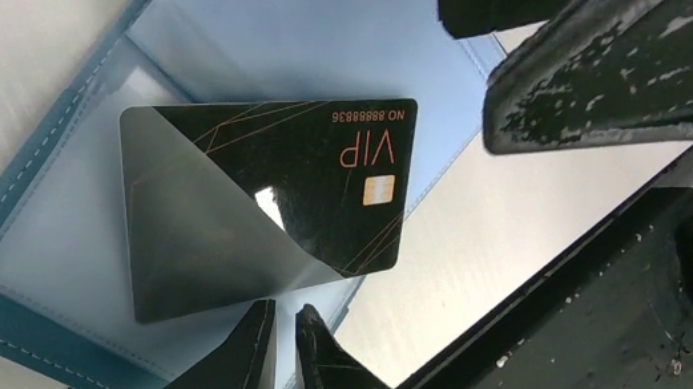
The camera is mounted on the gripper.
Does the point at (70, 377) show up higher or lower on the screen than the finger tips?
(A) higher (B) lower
B

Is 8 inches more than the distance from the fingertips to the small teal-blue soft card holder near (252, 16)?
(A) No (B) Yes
B

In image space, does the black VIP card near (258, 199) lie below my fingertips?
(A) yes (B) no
B

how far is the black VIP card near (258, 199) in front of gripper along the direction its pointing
0.6 inches

